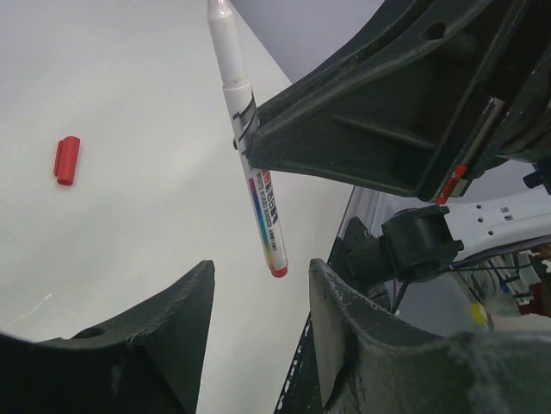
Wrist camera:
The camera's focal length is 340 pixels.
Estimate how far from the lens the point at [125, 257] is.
10.8 inches.
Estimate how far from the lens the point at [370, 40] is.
5.3 inches.
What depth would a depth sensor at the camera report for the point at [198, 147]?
15.2 inches.
